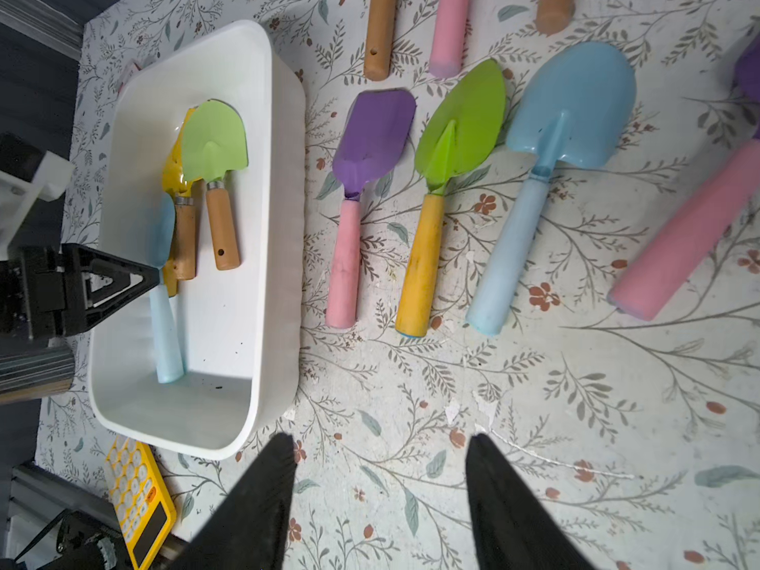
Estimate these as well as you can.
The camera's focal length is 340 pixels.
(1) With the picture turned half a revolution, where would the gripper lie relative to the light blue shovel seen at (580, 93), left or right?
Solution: right
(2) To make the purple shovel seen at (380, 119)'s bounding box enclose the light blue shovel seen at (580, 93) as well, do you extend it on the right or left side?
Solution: right
